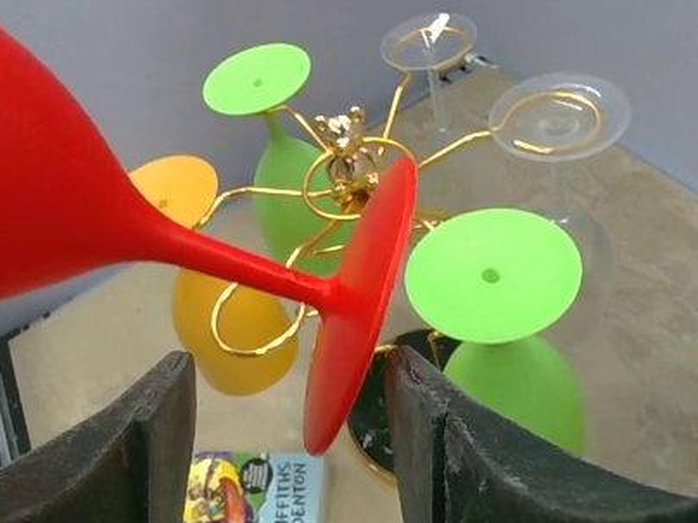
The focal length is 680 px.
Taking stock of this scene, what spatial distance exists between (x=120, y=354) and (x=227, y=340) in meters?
0.329

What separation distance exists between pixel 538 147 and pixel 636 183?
16.51 inches

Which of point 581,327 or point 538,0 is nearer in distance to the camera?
point 581,327

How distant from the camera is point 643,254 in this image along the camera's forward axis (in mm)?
663

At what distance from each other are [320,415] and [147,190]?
29.5 centimetres

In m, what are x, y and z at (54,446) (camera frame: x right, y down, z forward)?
(-0.040, 0.025, 0.089)

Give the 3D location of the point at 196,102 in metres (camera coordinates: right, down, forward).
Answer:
(-0.180, -0.186, 0.788)

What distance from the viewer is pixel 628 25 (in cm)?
67.8

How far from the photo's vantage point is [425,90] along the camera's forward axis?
92.7 centimetres

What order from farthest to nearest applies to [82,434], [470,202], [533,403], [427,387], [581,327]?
[470,202], [581,327], [533,403], [427,387], [82,434]

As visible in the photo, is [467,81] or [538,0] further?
[467,81]

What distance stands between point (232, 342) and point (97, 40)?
0.407m

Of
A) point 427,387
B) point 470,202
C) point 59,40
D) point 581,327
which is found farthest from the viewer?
point 470,202

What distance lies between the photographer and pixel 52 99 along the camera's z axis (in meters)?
0.150

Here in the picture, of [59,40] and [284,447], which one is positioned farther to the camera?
[59,40]

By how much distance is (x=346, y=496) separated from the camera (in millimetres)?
574

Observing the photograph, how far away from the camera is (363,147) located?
37.5 cm

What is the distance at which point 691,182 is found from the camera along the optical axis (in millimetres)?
703

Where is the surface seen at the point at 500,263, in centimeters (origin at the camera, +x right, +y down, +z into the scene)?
(6.7, 0.1, 31.0)

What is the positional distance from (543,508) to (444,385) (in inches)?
2.20

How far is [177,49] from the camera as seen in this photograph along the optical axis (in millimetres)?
739

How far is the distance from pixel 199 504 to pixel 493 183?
17.97 inches

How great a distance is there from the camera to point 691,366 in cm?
58.0
